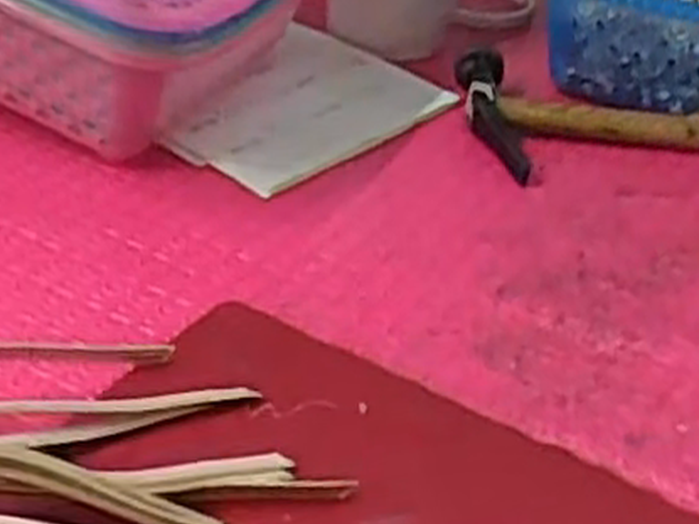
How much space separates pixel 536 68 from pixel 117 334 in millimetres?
396

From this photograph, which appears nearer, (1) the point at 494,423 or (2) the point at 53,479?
(2) the point at 53,479

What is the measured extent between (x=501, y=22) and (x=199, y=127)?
0.281 m

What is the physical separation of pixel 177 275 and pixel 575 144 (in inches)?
10.87

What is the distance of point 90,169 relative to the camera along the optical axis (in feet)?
2.209

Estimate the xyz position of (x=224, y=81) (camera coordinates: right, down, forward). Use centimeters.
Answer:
(-7.8, -11.3, 73.3)

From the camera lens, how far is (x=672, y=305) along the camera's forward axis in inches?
23.75

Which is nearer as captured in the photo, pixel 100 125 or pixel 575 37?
pixel 100 125

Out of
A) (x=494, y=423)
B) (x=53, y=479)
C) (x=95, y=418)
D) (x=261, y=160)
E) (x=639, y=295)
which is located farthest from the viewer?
(x=261, y=160)

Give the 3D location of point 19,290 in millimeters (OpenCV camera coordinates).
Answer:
(-162, 14, 572)

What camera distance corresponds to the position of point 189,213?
0.634 meters

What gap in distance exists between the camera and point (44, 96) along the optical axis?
651mm

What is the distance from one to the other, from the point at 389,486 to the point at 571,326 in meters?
0.177

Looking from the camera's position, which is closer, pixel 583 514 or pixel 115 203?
pixel 583 514

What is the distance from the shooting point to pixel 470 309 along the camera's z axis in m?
0.588

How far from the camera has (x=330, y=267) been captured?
0.605 meters

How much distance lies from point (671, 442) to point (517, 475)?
8.8 cm

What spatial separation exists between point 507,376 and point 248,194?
0.659ft

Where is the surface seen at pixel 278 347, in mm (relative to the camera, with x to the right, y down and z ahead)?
(-32, 39, 526)

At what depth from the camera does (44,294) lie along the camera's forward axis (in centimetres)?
57.5

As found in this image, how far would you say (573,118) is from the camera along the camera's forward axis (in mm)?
737

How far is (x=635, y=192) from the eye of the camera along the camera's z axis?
699 mm

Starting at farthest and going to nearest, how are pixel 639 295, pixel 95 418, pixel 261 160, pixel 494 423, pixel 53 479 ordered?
pixel 261 160 > pixel 639 295 > pixel 494 423 > pixel 95 418 > pixel 53 479
